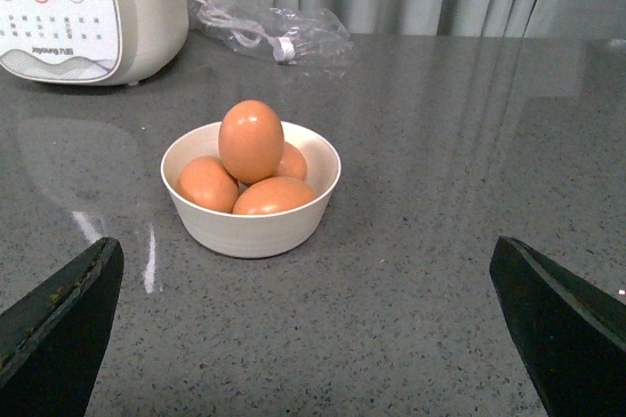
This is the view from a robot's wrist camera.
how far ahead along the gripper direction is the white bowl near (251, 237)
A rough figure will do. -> 13 cm
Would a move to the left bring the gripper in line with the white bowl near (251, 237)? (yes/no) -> yes
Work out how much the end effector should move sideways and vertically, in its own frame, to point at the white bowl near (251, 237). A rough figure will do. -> left by 1 cm, down by 11 cm
